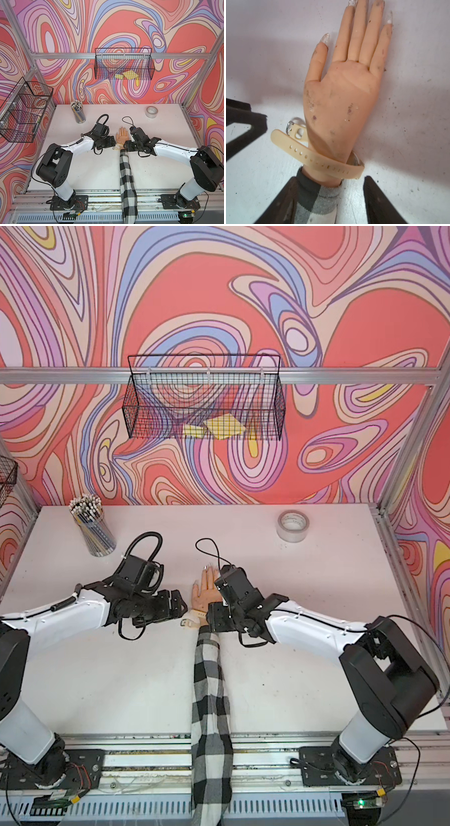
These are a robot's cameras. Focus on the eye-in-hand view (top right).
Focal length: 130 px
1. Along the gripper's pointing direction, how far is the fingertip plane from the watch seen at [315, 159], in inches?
0.9 inches along the approach axis.
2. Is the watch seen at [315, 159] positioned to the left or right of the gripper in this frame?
I'd say left.
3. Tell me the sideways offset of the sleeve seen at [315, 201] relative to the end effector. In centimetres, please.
Should be 1.9 centimetres to the left.
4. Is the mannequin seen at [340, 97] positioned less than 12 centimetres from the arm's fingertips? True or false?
true
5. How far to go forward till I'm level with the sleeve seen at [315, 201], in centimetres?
Looks like 1.2 centimetres.
